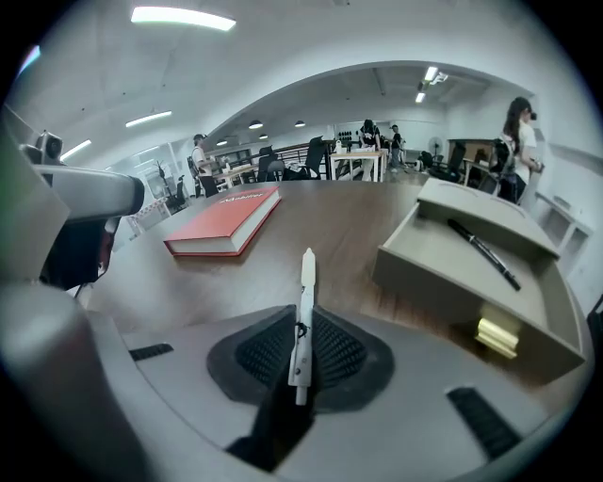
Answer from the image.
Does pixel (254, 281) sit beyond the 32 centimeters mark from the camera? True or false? False
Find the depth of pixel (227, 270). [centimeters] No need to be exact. 17 centimeters
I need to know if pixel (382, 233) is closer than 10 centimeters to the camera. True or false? False
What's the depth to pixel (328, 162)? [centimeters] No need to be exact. 227 centimeters
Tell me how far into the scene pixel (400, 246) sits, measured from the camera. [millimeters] 154 millimeters
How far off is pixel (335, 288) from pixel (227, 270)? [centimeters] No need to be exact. 14 centimeters
